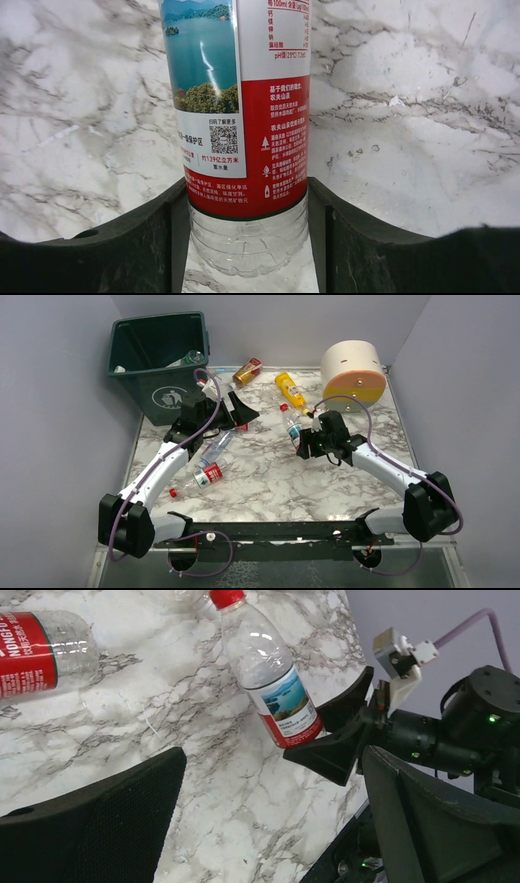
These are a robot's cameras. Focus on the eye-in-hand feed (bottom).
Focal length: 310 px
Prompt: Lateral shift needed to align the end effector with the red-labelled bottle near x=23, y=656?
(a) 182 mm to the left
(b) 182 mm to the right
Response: a

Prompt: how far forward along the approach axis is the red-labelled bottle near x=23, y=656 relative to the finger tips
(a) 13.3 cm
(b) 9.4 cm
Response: b

